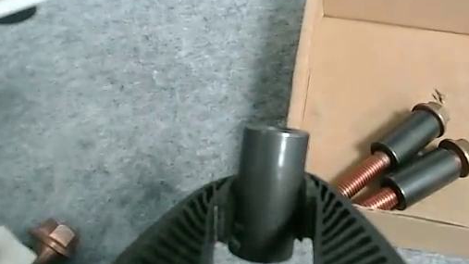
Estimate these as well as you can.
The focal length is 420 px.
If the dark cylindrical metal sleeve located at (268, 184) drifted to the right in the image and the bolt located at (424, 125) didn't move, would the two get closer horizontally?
Yes
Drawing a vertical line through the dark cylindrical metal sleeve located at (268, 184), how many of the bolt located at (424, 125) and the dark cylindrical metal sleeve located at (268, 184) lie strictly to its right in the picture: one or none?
One
